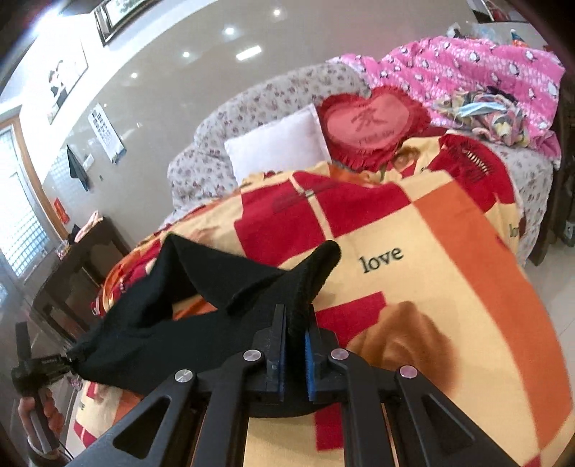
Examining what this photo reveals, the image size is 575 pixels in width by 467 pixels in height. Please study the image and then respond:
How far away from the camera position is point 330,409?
15.5 centimetres

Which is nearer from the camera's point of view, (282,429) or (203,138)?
(282,429)

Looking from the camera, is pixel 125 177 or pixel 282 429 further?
pixel 125 177

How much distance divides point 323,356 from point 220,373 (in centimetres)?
3.8

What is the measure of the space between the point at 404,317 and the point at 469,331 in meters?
0.070

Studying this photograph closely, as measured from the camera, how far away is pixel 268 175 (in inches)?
28.81

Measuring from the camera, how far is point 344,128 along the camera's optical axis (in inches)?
28.14

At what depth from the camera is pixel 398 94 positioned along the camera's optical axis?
0.629 m

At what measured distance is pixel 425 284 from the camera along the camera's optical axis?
8.04 inches

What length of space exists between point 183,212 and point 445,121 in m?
1.158

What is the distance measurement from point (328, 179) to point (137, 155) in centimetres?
142.0

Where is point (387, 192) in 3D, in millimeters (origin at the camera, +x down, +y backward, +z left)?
(-90, -287, -140)

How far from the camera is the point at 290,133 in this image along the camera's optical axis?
74.5 centimetres

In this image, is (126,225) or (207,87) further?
(126,225)

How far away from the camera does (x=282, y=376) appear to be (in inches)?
2.67

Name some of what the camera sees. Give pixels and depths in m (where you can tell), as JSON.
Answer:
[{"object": "pink quilt", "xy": [467, 75]}, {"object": "red heart cushion", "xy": [369, 125], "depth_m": 0.653}, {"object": "pants", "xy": [222, 287], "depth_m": 0.234}]

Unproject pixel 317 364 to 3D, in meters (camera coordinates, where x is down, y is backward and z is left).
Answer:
(0.039, -0.073, -0.010)

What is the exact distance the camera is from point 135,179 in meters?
1.241
